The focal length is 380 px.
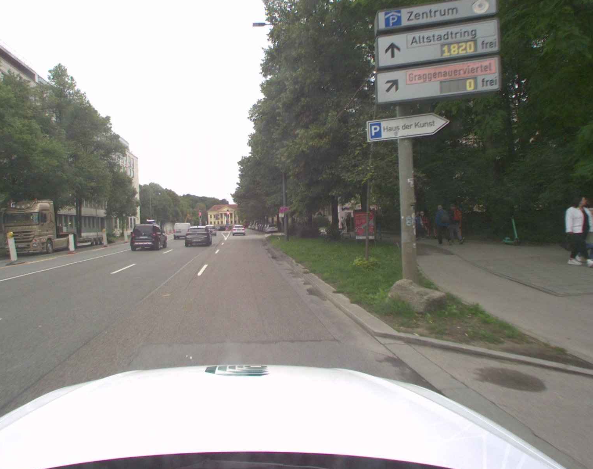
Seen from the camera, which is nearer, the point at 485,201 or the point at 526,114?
the point at 526,114

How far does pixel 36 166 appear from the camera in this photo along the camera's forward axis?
2486 cm

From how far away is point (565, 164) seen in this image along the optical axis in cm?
1552

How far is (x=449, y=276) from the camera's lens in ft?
32.0

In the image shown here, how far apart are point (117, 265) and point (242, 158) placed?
20.9m

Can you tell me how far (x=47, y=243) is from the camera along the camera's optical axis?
23.4 m

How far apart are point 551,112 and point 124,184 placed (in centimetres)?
4013

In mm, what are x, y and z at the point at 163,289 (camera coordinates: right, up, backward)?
(-3244, -1301, -8749)

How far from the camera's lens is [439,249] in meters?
16.3

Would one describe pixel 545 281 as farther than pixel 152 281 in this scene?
No

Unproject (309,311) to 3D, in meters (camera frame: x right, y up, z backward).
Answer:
(0.16, -1.33, -6.86)

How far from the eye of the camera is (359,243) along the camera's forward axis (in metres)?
20.6

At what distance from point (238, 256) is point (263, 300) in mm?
10452

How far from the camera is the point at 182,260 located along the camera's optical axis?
16.2 m

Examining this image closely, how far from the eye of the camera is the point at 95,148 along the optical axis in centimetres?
4170

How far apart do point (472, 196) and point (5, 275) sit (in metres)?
22.9

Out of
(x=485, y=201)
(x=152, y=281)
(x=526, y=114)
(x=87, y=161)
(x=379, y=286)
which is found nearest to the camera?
(x=379, y=286)

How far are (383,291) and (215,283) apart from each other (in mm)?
4398

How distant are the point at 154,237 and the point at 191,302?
15858 millimetres

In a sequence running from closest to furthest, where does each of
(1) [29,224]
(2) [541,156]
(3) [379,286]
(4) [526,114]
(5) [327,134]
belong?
(3) [379,286] < (5) [327,134] < (4) [526,114] < (2) [541,156] < (1) [29,224]

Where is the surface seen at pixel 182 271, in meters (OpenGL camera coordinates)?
(-3.87, -1.22, -12.27)

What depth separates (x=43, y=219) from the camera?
2329 centimetres

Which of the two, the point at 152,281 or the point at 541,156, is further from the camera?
the point at 541,156
